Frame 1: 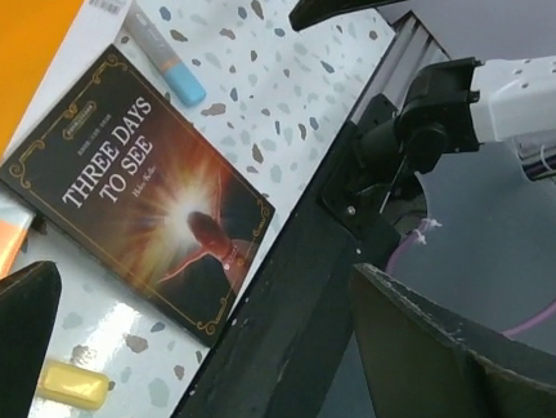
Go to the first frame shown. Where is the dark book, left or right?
left
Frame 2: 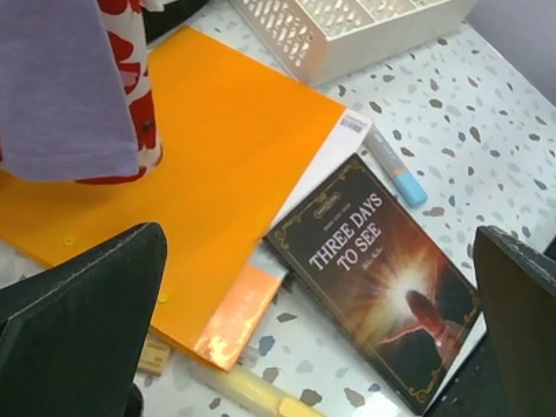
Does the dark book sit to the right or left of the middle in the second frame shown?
right
